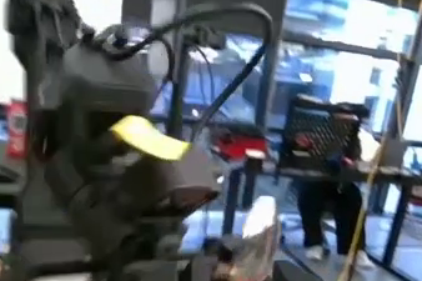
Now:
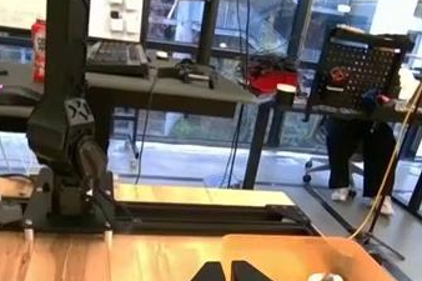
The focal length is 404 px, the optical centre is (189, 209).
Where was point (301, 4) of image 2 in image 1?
[266, 74]
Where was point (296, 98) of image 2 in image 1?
[265, 163]
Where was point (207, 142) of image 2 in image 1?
hidden
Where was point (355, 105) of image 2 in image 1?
[320, 168]
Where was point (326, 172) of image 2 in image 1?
[300, 232]
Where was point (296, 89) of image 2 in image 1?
[264, 154]
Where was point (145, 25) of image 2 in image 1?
hidden
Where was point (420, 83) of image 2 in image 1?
[379, 145]
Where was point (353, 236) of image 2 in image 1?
out of view
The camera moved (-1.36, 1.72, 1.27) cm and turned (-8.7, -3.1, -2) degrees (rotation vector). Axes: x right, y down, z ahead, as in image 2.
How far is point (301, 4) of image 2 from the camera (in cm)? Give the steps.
Same point in image 1: (266, 74)
Lens distortion: small
Corrected for the turn = (266, 74) rotated by (8.7, 3.1, 2) degrees = (301, 3)
Disparity in y = 3 - 4 = -1 px, too small to triangulate
Estimated depth ≈ 331.0 cm
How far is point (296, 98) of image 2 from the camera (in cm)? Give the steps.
Same point in image 1: (265, 163)
Lens distortion: small
Corrected for the turn = (265, 163) rotated by (8.7, 3.1, 2) degrees = (293, 102)
Disparity in y = 102 - 98 = 4 px, too small to triangulate
Estimated depth ≈ 226.4 cm
